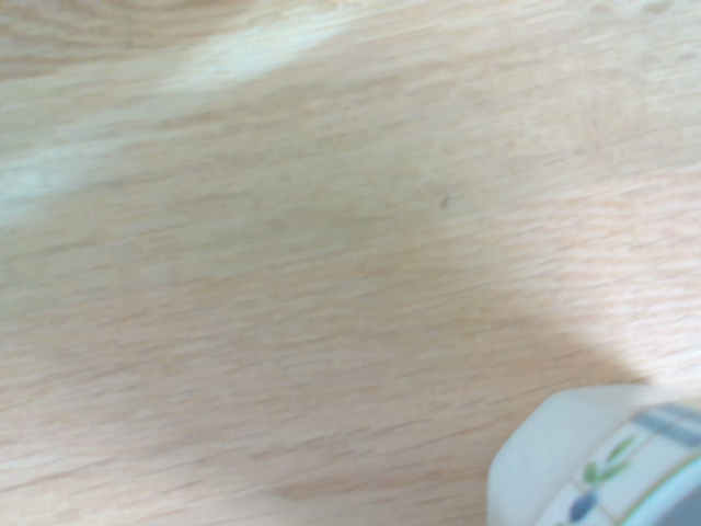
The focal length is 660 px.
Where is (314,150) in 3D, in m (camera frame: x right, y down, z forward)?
(-0.008, -0.024, 0.149)

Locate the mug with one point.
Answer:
(592, 461)

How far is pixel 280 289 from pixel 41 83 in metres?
0.069

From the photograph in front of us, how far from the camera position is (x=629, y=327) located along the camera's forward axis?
0.153 metres

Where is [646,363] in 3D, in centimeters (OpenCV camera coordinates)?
(6.7, 2.4, 15.3)

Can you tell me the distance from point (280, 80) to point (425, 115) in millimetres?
33

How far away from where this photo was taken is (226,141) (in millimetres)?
148

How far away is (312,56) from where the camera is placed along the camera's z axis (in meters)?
0.149

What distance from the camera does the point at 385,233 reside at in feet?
0.492

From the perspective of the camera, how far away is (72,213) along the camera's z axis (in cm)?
14.7

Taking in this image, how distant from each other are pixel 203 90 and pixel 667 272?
0.113 meters

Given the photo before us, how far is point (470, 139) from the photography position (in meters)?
0.151

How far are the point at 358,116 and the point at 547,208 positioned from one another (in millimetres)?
48

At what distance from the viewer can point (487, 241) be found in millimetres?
151

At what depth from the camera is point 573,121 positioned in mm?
152
